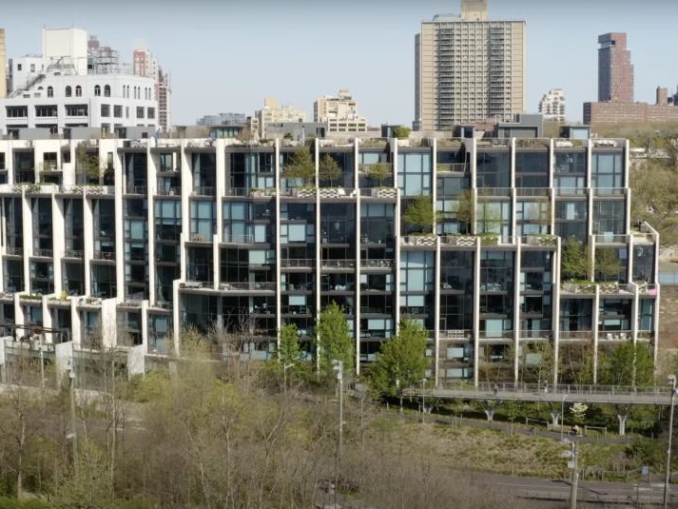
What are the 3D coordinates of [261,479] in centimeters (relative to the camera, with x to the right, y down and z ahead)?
(-300, 877, 4571)

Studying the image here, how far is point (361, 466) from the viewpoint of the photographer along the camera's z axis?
49585 mm

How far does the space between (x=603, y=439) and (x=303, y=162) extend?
22959mm

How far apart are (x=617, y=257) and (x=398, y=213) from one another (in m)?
13.1

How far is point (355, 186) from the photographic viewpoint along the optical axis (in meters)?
69.3

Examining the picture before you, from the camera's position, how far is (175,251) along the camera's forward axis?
70.1m

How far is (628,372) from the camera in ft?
211

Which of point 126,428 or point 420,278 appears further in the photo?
point 420,278

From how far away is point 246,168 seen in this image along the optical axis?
2748 inches

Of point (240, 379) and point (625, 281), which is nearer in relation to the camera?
point (240, 379)

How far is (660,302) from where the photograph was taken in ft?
247

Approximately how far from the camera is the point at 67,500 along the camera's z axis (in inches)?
1845

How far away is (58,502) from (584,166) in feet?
123

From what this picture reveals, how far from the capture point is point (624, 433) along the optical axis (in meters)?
62.7

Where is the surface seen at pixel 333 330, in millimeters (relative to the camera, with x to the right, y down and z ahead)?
(-318, 4214, 65209)

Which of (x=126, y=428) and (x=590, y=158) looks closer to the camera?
(x=126, y=428)

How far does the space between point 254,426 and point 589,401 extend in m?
20.4

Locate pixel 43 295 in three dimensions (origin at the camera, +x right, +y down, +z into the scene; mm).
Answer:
(-18466, 2554, 72961)

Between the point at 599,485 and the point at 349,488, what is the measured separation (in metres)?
12.6

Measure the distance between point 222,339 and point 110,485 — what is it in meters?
17.4

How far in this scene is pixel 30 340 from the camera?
71262 mm
